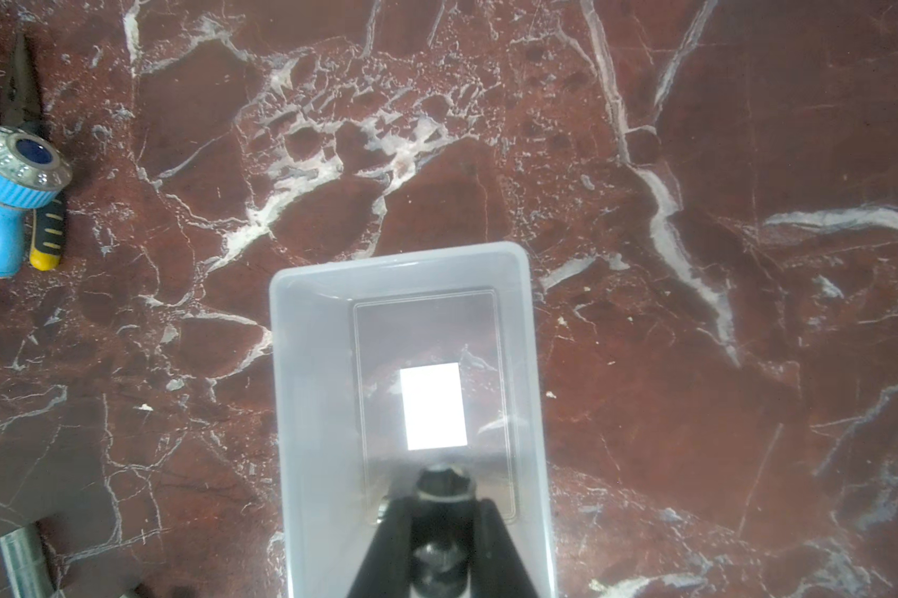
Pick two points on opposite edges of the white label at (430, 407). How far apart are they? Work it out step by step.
Actual span ≈ 3.5 cm
Edge pixels: (404, 410), (462, 404)
Span in pixels = √((462 - 404)² + (410 - 404)²) = 58 px
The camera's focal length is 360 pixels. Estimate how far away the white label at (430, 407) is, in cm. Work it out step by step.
Depth = focal length · actual span / span in pixels = 360 · 3.5 / 58 = 21.7 cm
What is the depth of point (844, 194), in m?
0.19
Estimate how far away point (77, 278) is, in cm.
25.3
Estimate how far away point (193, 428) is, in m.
0.24
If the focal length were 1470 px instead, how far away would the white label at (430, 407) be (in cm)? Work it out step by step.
Depth = focal length · actual span / span in pixels = 1470 · 3.5 / 58 = 88.7 cm
